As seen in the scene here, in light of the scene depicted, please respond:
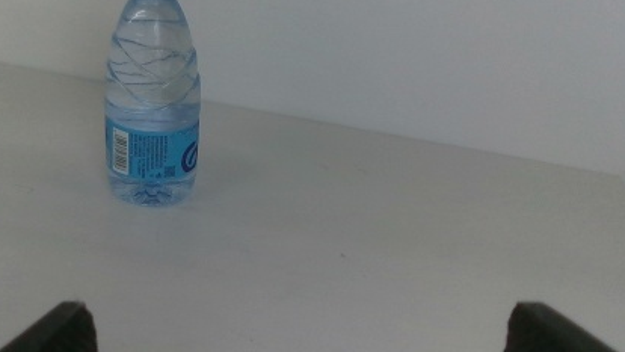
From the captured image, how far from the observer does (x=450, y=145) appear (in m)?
0.65

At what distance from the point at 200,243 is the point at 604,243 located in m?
0.30

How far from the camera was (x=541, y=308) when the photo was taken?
4.51 inches

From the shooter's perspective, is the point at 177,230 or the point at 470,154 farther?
the point at 470,154

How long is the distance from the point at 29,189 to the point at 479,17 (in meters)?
0.39

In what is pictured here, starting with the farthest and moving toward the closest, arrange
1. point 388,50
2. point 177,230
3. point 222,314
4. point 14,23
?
point 14,23
point 388,50
point 177,230
point 222,314

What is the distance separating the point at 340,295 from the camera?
423 millimetres

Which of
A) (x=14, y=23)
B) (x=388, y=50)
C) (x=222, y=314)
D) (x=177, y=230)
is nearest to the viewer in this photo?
(x=222, y=314)

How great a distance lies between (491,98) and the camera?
62.9 cm

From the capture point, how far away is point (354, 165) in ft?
1.93

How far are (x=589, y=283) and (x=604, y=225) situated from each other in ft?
0.32

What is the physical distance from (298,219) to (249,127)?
0.16 m

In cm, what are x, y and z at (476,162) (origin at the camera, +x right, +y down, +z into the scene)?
(14.8, -1.2, 63.1)

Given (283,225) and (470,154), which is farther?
(470,154)

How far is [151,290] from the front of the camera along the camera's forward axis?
0.40 meters

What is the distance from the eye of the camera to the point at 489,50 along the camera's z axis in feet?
2.00

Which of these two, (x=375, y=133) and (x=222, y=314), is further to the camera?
(x=375, y=133)

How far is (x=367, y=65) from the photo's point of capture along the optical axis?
0.63 m

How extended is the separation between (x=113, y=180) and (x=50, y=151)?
9.0 cm

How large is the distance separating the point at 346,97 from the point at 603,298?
0.945 feet

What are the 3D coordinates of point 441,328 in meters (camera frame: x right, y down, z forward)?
(0.076, 0.090, 0.410)

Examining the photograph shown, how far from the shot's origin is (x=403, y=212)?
528 millimetres

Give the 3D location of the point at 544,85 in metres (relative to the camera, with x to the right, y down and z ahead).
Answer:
(0.204, -0.080, 0.617)
